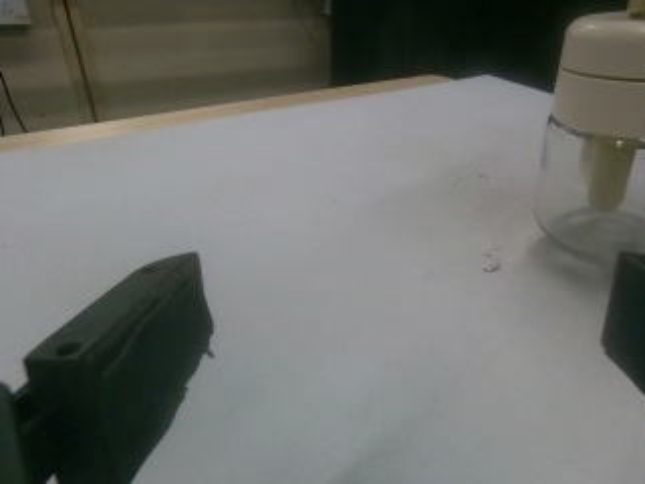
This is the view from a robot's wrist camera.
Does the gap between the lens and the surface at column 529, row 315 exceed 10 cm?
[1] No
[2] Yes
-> 2
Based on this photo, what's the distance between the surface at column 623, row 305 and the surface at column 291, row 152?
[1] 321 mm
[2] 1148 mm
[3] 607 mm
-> 1
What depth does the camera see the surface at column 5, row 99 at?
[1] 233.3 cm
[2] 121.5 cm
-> 2
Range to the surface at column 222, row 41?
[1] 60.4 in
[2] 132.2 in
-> 1
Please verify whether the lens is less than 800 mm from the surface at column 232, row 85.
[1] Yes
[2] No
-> 2
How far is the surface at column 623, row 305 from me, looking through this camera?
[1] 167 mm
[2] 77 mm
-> 2
